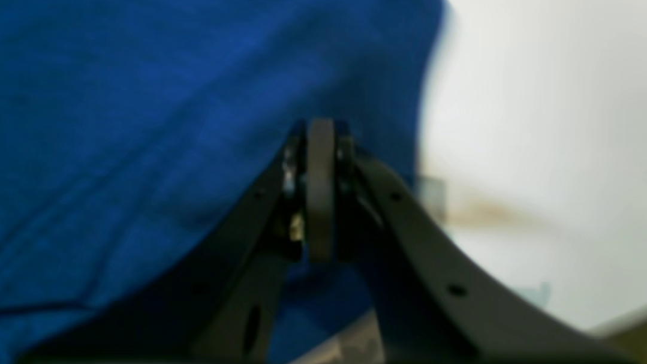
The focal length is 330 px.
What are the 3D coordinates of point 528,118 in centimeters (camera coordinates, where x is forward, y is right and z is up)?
(17.9, 11.4, 3.5)

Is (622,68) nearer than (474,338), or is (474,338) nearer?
(474,338)

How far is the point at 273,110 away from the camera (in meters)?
0.182

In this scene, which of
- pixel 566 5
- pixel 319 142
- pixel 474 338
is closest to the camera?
pixel 474 338

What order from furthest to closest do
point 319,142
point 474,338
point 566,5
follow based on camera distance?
point 566,5, point 319,142, point 474,338

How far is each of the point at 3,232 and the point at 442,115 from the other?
26.5cm

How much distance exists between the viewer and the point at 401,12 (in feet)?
0.570

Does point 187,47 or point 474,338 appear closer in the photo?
point 474,338

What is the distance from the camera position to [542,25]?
0.172 m

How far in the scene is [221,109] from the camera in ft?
0.597

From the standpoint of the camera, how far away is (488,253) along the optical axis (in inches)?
7.59

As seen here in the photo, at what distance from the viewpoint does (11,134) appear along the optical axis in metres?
0.186

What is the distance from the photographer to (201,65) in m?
0.178

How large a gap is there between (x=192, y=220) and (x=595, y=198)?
23.3 cm

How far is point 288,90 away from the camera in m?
0.181

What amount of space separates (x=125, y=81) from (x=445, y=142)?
0.181 meters

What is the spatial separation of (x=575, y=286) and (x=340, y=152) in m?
0.189

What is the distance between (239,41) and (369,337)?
0.619ft

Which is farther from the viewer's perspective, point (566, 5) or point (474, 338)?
point (566, 5)

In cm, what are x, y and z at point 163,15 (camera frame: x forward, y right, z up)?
(17.5, -8.6, 9.0)

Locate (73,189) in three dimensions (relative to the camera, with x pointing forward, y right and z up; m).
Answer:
(0.190, -0.144, -0.004)

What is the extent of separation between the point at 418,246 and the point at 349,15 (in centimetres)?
14.9

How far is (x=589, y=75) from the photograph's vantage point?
0.175 metres
